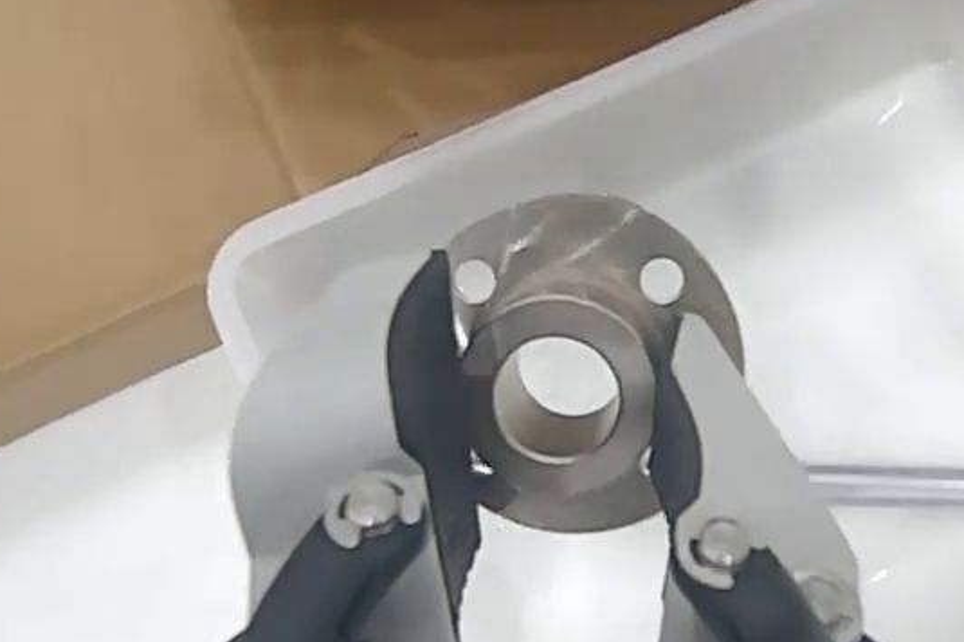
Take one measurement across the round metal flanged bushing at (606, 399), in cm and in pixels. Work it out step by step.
Physical span ≈ 5.2 cm
Edge pixels: (582, 195), (622, 526)
Span in pixels = √((622 - 582)² + (526 - 195)²) = 333 px
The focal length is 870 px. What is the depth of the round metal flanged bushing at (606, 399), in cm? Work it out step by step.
Depth = focal length · physical span / span in pixels = 870 · 5.2 / 333 = 13.6 cm
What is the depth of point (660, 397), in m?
0.123
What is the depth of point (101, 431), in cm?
34.2
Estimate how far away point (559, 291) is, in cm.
13.1
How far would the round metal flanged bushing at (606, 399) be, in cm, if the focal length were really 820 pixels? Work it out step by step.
Depth = focal length · physical span / span in pixels = 820 · 5.2 / 333 = 12.8 cm
